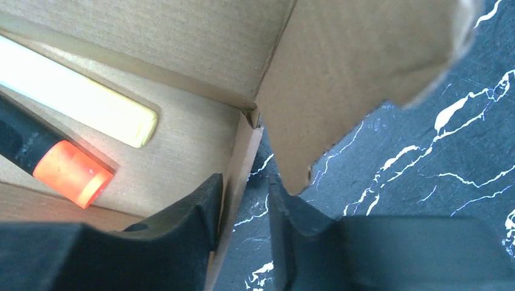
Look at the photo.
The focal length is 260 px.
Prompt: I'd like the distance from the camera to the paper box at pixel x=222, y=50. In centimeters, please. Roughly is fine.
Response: 14 centimeters

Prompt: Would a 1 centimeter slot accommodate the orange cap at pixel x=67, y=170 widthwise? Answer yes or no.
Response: no

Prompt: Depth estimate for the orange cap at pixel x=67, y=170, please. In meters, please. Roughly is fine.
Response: 0.14 meters

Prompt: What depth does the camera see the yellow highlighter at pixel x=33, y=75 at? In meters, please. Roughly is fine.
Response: 0.14 meters

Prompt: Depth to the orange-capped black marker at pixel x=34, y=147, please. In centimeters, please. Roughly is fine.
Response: 14 centimeters

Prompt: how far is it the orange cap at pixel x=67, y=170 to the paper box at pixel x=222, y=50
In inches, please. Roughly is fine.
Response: 4 inches

